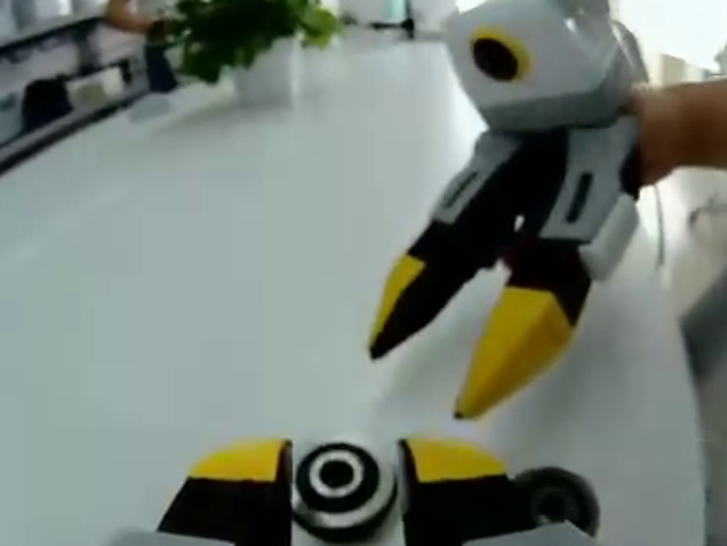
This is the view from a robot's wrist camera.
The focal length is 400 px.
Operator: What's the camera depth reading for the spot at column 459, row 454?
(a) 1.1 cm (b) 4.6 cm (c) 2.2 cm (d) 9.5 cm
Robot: d
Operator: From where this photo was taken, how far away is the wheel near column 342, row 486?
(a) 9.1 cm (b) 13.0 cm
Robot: b
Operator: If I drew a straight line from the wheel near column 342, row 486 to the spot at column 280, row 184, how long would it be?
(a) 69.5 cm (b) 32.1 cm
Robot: b
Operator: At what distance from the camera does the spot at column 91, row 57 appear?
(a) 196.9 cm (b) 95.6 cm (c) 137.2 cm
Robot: a
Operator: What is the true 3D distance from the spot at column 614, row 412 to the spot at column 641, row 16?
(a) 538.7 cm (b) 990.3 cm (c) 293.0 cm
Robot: a
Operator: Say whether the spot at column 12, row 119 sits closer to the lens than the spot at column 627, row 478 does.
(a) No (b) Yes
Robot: a
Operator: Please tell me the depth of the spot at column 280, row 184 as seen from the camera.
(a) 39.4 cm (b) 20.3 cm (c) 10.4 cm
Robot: a
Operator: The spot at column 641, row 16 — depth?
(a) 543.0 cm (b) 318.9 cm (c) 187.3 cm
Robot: b
